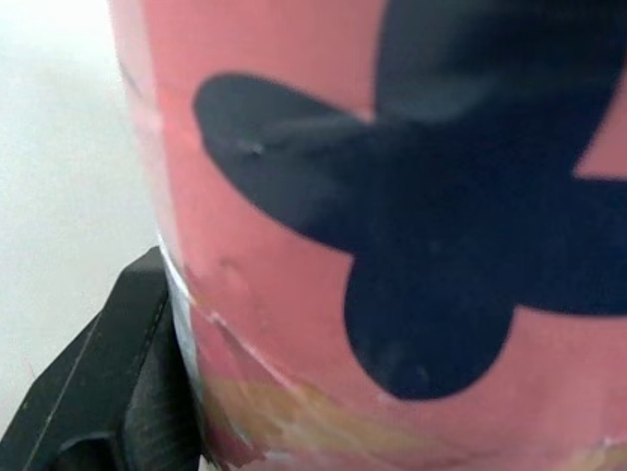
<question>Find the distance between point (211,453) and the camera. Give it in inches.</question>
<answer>2.9 in</answer>
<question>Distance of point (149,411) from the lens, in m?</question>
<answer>0.065 m</answer>
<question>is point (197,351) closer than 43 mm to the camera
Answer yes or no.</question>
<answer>no</answer>
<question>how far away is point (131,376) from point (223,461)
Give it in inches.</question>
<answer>0.7 in</answer>
